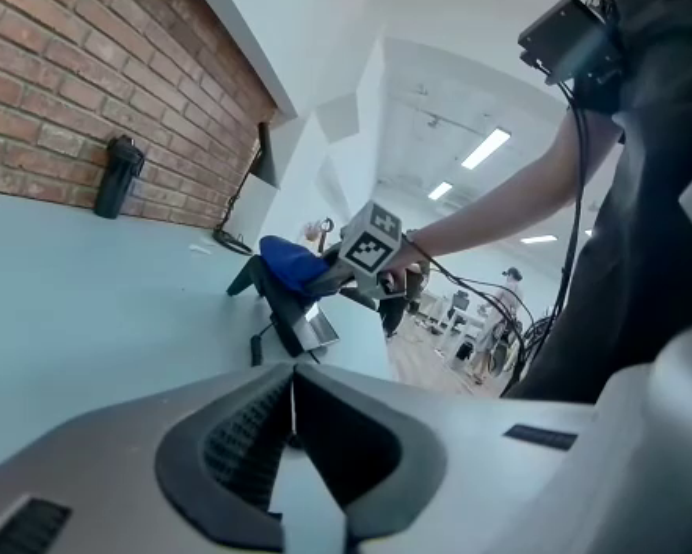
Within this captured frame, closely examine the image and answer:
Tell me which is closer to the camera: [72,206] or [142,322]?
[142,322]

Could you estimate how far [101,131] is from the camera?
0.302 metres

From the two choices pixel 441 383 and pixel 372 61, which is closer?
pixel 372 61

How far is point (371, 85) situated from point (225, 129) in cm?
90.2

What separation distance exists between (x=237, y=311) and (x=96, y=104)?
582mm

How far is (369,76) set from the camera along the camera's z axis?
101.6 cm

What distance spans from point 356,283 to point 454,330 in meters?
5.597

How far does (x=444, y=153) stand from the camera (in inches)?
164.61

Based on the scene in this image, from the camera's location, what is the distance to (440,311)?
18.678 feet

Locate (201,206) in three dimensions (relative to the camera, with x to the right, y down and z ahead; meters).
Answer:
(-0.569, -0.276, 0.798)

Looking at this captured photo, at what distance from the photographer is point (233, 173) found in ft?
2.919

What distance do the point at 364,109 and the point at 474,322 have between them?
449.3 cm

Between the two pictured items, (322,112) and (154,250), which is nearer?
(154,250)

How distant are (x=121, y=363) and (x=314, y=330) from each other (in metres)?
0.285

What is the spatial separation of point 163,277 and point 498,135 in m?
4.330

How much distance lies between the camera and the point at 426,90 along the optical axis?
275.9 cm

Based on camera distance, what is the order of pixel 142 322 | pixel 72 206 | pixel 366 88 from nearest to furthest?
pixel 142 322 → pixel 72 206 → pixel 366 88

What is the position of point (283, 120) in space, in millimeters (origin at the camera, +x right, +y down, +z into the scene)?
(-278, -760, 965)

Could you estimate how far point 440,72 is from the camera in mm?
1279

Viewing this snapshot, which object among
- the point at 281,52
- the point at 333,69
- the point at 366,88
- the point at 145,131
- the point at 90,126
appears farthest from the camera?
the point at 366,88

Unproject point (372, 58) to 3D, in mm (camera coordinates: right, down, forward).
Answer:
(199, -1116, 954)

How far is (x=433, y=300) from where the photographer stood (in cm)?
575.2

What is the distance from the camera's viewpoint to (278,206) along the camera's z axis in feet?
3.551
